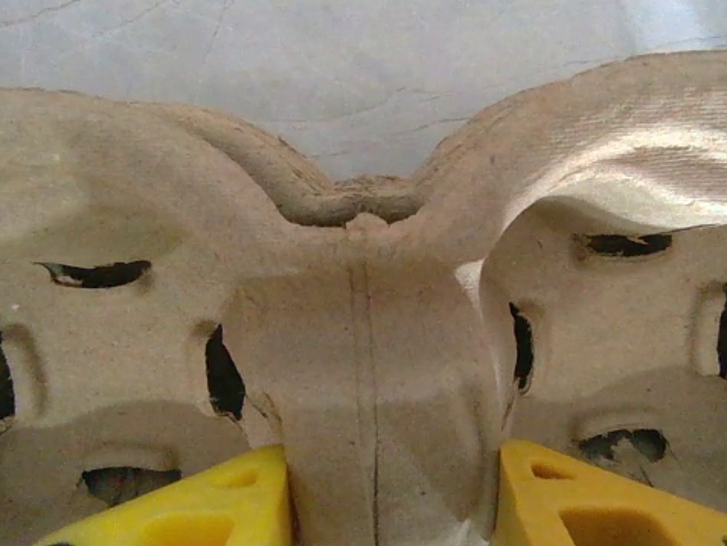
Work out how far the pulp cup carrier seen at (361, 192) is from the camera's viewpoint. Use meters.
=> around 0.084 meters
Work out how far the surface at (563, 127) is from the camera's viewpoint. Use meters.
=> around 0.071 meters
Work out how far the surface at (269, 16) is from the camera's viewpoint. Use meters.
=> around 0.153 meters
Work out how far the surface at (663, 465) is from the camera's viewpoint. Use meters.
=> around 0.124 meters
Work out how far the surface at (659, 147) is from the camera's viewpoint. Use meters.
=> around 0.076 meters
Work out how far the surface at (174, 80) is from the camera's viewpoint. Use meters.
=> around 0.156 meters
